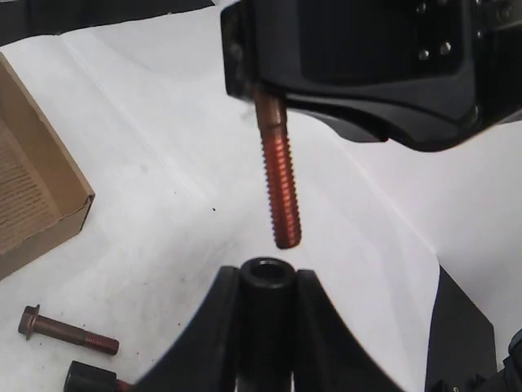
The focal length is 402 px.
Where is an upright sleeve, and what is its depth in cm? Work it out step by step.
Pixel: (268, 323)
Endpoints: (239, 324), (295, 324)
Apparent size = 295 - 239 = 56 px
Actual size: about 1.4 cm
Depth = focal length * actual size / apparent size = 402 * 1.4 / 56 = 10.0 cm
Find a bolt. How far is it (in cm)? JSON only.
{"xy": [277, 183], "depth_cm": 10.3}
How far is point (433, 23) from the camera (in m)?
0.102
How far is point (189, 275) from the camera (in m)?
0.332
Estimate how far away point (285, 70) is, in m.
0.090
